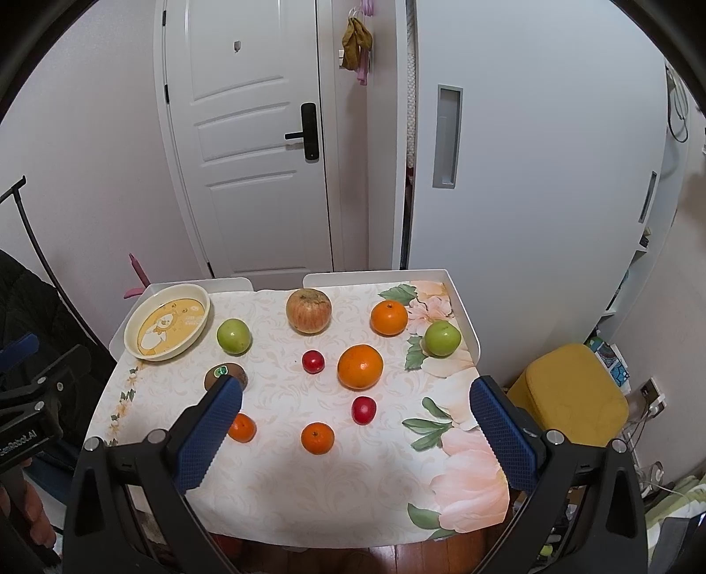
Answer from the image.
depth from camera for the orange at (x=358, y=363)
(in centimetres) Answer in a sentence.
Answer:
The range from the camera to the orange at (x=358, y=363) is 31.4 cm.
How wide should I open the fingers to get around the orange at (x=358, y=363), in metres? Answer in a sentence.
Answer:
The physical width of the orange at (x=358, y=363) comes out to 0.055 m.
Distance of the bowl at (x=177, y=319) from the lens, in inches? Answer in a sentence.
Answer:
The camera is separated from the bowl at (x=177, y=319) by 16.9 in.
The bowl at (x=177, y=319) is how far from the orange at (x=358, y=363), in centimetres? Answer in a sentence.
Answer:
distance from the orange at (x=358, y=363) to the bowl at (x=177, y=319) is roughly 35.9 cm
